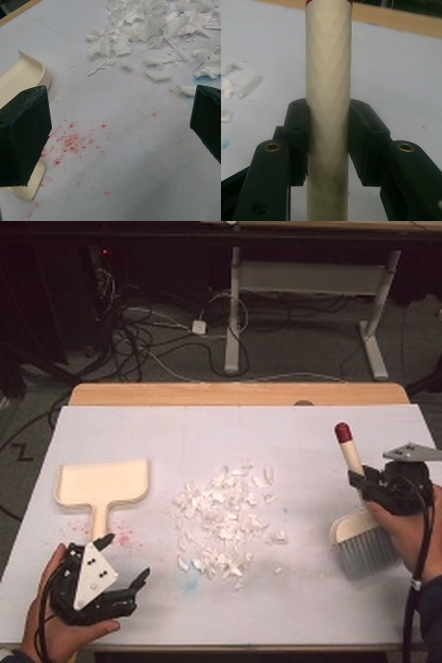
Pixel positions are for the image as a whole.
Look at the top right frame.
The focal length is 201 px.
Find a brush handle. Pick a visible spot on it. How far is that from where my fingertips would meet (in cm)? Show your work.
Where the fingertips would meet: at (326, 122), depth ~ 11.2 cm
Brush handle: at (329, 82), depth ~ 9.0 cm
Ahead = object depth - fingertip depth = 9.0 - 11.2 = -2.2 cm
Right of the fingertips ~ -0.1 cm
Down from the fingertips ~ -1.9 cm
Straight-line distance = sqrt(ahead**2 + right**2 + down**2) = sqrt((-2.2)**2 + (-0.1)**2 + (-1.9)**2) = 2.9 cm
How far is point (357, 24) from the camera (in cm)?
32.8
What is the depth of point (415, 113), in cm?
22.3
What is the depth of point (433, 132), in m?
0.21
